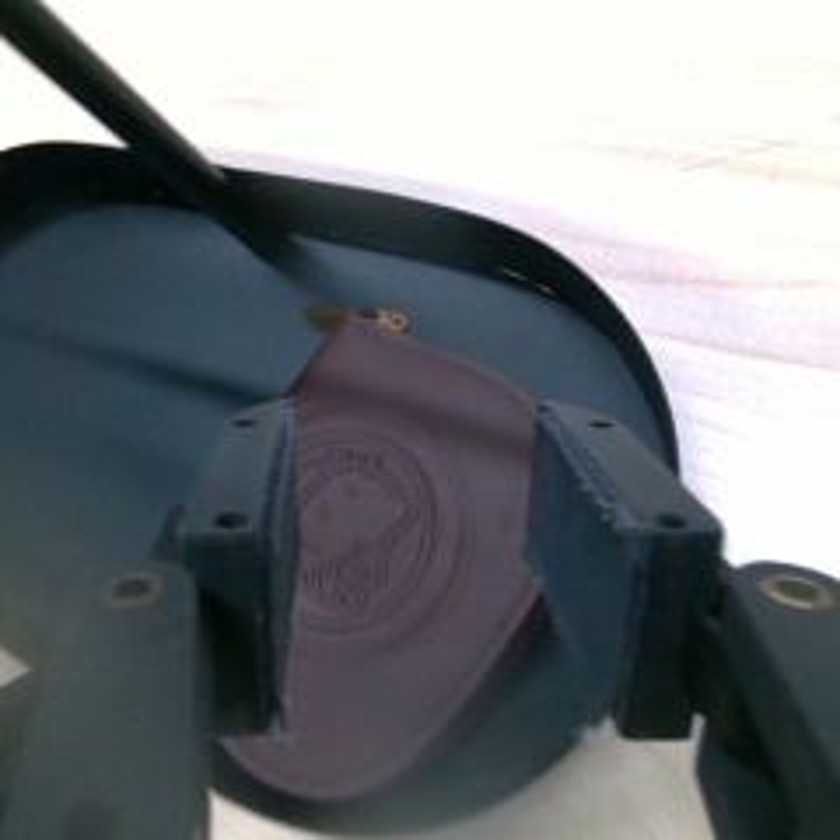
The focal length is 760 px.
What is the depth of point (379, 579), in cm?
17.4
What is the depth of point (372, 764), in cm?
16.4
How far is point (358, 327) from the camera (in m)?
0.196
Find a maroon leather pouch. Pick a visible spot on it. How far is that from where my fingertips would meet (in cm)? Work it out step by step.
Where the fingertips would meet: pixel (409, 463), depth ≈ 11.2 cm
Maroon leather pouch: pixel (397, 526), depth ≈ 17.6 cm
Ahead = object depth - fingertip depth = 17.6 - 11.2 = 6.4 cm
Right of the fingertips ≈ 0.2 cm
Down from the fingertips ≈ 1.8 cm
Distance = √(ahead² + right² + down²) = √(6.4² + 0.2² + 1.8²) = 6.7 cm
